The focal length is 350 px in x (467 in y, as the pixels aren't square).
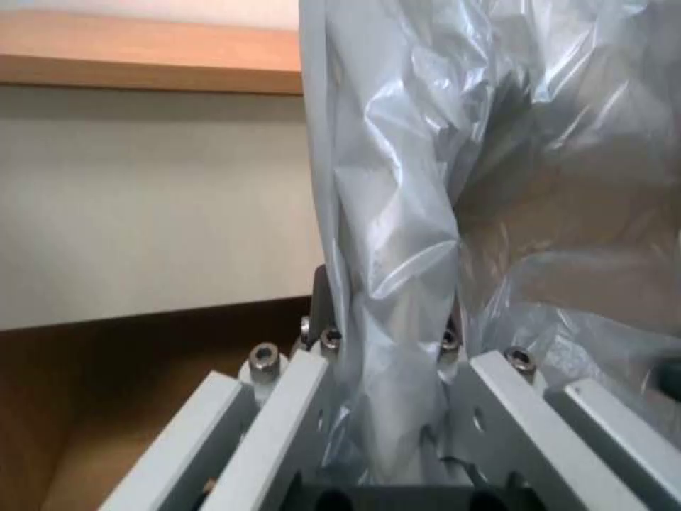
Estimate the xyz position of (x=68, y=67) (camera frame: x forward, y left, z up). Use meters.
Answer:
(0.187, 0.148, 0.076)

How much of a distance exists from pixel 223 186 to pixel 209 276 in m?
0.054

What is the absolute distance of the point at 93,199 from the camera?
246mm

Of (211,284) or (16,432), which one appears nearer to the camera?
(211,284)

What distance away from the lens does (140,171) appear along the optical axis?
9.99 inches

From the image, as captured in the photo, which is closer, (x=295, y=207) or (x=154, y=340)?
(x=295, y=207)

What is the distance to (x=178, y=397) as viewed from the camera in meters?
0.530

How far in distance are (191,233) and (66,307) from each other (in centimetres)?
9.4

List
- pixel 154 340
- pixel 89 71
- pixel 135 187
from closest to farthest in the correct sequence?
pixel 89 71 < pixel 135 187 < pixel 154 340

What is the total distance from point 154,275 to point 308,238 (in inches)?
4.93

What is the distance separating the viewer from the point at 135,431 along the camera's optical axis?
19.20 inches

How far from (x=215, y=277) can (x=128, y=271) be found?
5.9cm

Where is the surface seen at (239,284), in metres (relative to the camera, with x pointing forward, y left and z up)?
(0.283, 0.083, -0.019)

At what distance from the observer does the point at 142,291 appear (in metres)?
0.249

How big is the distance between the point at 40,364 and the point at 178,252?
30.9 cm

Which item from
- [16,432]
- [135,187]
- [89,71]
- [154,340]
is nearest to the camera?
[89,71]

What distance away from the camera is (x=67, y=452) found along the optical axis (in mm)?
456

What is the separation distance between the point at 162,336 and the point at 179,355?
0.053 m

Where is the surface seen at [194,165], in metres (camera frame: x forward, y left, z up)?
(0.264, 0.112, 0.051)

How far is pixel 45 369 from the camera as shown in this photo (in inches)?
16.82

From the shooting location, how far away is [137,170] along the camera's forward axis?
253mm

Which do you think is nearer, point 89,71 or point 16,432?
point 89,71

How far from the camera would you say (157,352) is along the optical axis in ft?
1.940
